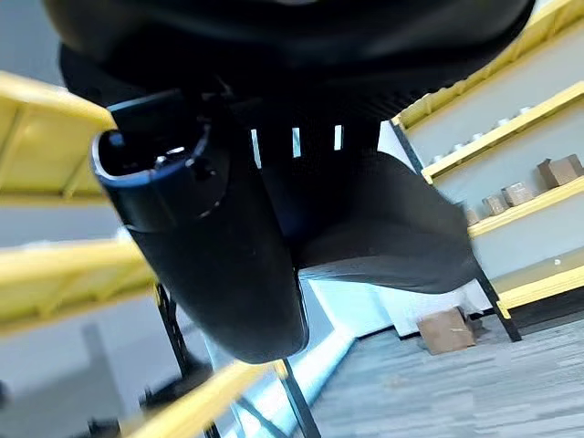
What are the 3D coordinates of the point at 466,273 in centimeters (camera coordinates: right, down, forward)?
(7.1, 1.8, 11.1)

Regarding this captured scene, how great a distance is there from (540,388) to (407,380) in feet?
2.299

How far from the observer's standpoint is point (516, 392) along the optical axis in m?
1.167

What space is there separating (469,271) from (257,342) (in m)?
0.088

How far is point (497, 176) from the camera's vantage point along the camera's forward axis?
168.8cm

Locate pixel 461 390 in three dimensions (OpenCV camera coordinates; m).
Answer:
(0.838, 0.803, 1.362)

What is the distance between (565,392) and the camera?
1.027 metres

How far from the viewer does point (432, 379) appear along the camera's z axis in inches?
61.63

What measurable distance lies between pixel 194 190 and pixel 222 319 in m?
0.039

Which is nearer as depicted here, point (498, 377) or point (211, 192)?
point (211, 192)

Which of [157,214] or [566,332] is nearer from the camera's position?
[157,214]

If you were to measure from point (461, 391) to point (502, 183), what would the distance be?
1.207m

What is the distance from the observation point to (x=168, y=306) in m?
0.823

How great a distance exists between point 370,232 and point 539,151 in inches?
83.11

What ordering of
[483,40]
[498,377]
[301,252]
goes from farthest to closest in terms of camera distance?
1. [498,377]
2. [301,252]
3. [483,40]

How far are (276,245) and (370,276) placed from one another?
0.146 ft

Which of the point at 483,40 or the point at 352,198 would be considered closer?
the point at 483,40

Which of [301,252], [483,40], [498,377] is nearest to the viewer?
[483,40]

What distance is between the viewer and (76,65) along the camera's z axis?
1.95 inches

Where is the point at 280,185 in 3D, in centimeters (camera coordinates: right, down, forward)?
(-0.3, -1.3, 8.2)

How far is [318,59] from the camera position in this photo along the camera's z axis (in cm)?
5.6

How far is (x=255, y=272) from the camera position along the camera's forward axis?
67 mm

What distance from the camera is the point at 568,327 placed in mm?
1449
